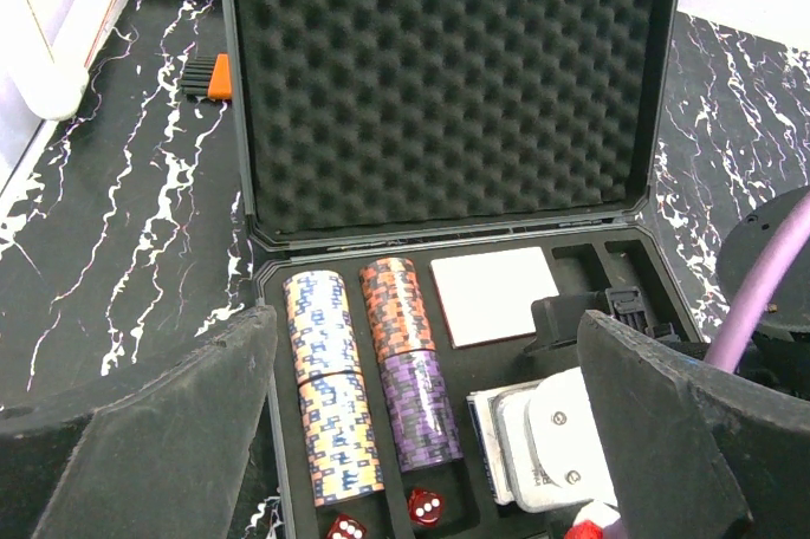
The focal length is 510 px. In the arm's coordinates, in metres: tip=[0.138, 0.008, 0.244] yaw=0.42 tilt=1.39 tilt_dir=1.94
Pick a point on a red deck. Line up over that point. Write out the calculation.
Red deck: pixel (490, 297)
Spot straight below the gripper: (351, 429)
Error right in the image ≈ 0.092 m
Error up in the image ≈ 0.096 m
Image right, in the arm's axes = (cos(yaw), sin(yaw)) = (cos(0.42), sin(0.42)) = (0.913, 0.408)
Image up, in the arm's axes = (-sin(yaw), cos(yaw)) = (-0.408, 0.913)
Move = error right × image right + error up × image up = 0.092 × (0.913, 0.408) + 0.096 × (-0.408, 0.913) = (0.045, 0.125) m
Target = tip + move = (0.138, 0.008) + (0.045, 0.125) = (0.183, 0.133) m
Distance to move = √(0.045² + 0.125²) = 0.133 m
Lined up before the move (within 0.02 m)? 0.133 ≥ 0.02, so no
